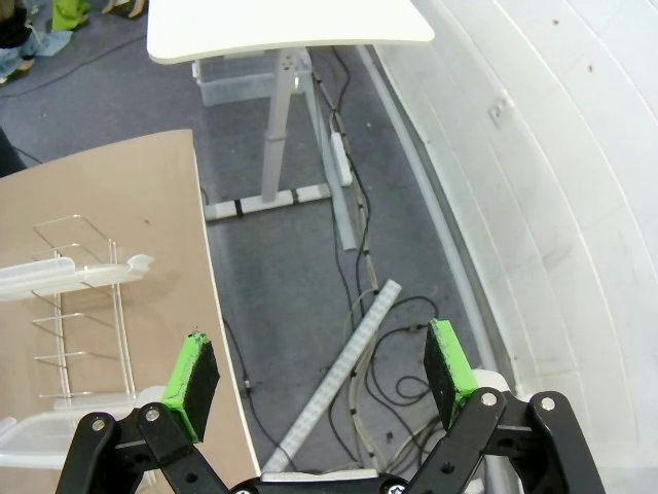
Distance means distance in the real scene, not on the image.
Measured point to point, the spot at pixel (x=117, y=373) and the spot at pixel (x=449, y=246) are 1.37 meters apart.
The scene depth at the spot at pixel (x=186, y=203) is 0.46 meters.
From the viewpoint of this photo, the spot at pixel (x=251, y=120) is 1.60 meters away.
